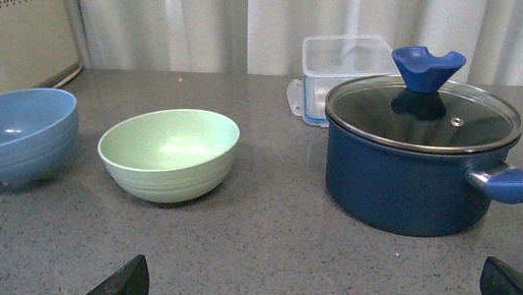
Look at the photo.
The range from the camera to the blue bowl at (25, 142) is 35.1 cm.
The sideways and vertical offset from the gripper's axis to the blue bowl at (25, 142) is 22.5 cm left and 8.1 cm down.
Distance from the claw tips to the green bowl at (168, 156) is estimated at 36.5 cm.
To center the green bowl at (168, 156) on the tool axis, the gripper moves 12.4 cm left and 13.3 cm down.
